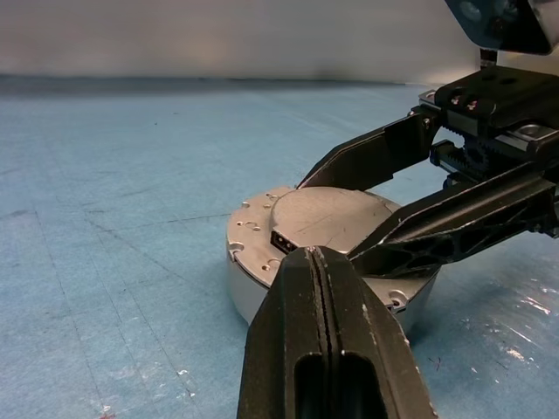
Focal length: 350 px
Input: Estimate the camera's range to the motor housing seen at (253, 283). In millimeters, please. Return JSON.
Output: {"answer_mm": 128}
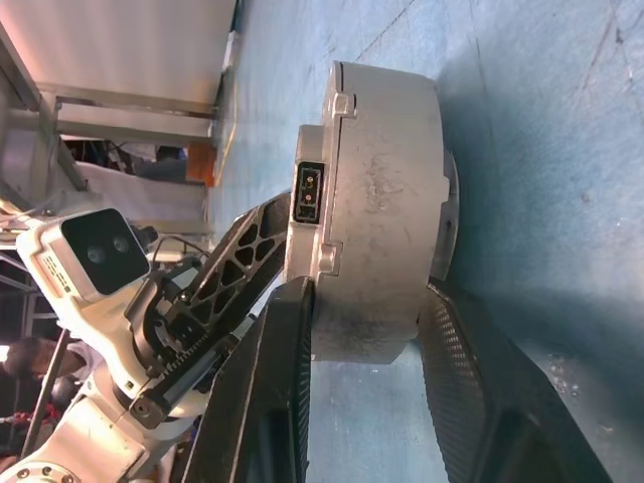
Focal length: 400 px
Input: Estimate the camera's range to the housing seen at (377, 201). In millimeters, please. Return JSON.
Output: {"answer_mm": 89}
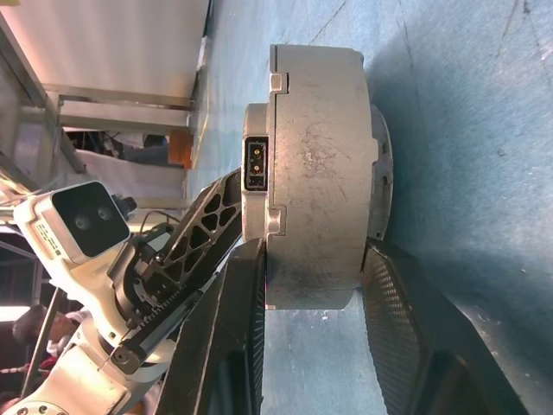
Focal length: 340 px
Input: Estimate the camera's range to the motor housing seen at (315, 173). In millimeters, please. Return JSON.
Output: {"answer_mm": 87}
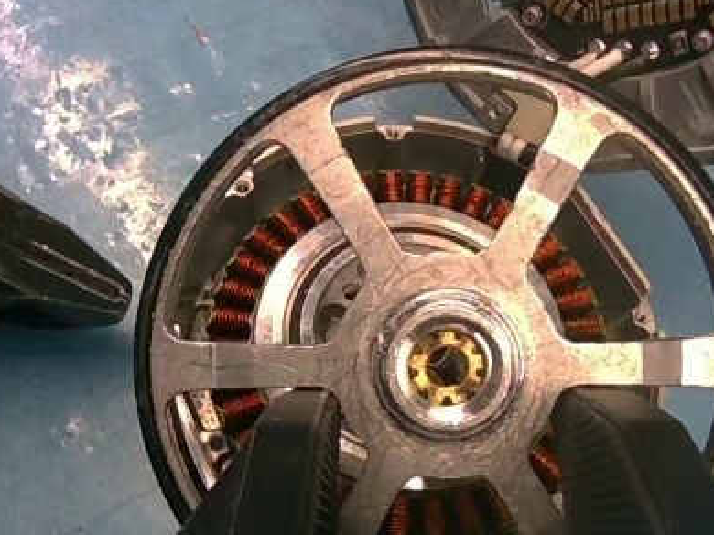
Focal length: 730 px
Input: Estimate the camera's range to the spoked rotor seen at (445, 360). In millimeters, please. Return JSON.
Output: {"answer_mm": 92}
